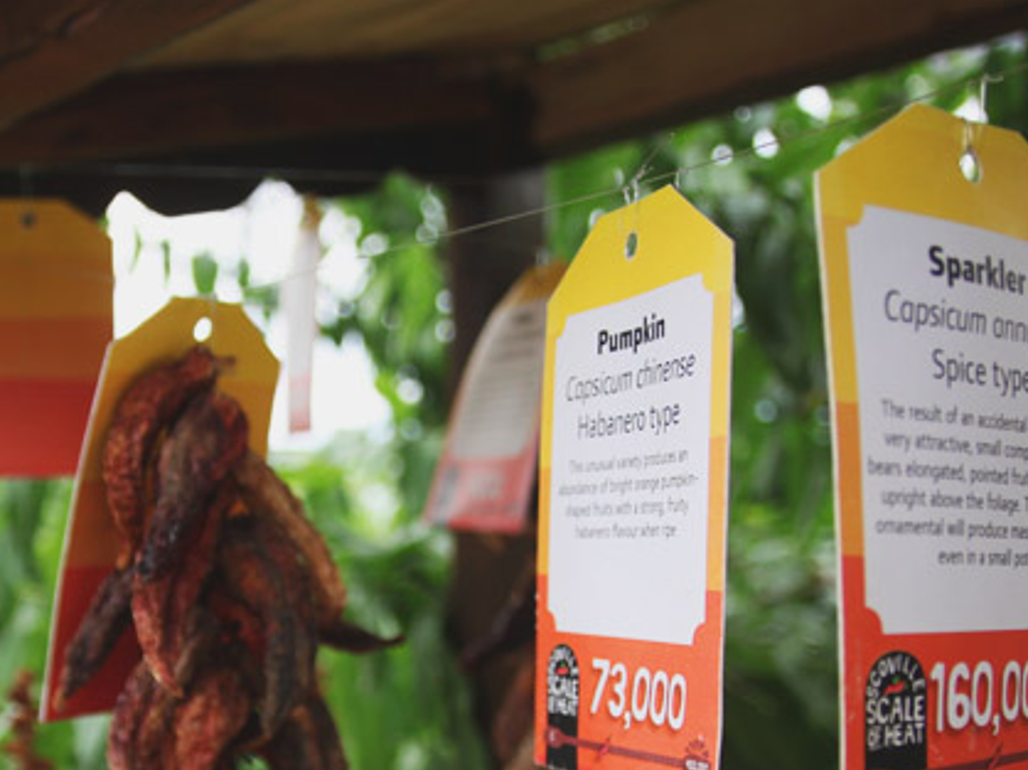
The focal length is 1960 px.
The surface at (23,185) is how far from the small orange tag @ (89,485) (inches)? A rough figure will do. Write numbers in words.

twelve inches

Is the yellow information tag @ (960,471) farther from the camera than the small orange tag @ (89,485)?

no

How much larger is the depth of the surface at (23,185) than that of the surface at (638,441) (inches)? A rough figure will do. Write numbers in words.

fifteen inches

